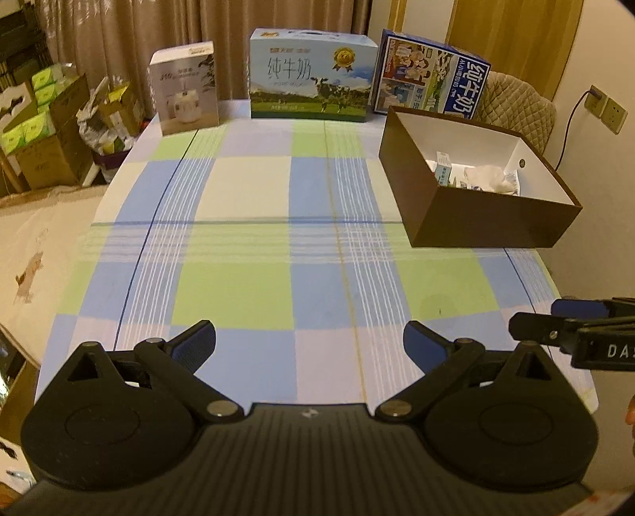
[request] I'd like the distance from the camera to the surface at <325, 81>. (Unit: cm)
[reply] 57.5 cm
[request] I'd like the distance from the camera to the surface at <479, 326>. (Unit: cm)
[reply] 34.2 cm
[request] I'd like the distance from the camera to the surface at <497, 286>. (Unit: cm)
[reply] 38.7 cm
[request] I'd like the distance from the camera to the surface at <137, 112>. (Unit: cm)
[reply] 95.8 cm
[request] I'd like the distance from the camera to the surface at <485, 64>. (Unit: cm)
[reply] 53.0 cm
[request] I'd like the distance from the camera to the surface at <161, 75>. (Unit: cm)
[reply] 46.4 cm
